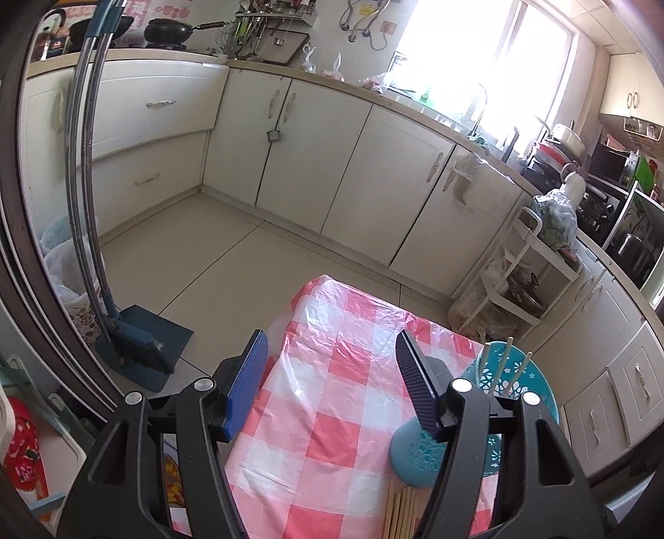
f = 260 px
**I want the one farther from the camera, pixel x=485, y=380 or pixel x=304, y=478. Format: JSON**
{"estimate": "pixel x=485, y=380"}

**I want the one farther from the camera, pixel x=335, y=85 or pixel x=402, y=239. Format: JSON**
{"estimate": "pixel x=402, y=239"}

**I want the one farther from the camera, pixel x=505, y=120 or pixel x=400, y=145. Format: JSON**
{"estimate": "pixel x=505, y=120"}

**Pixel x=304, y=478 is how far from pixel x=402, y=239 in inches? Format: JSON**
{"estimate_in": 42.0}

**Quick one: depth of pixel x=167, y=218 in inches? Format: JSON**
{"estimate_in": 41.0}

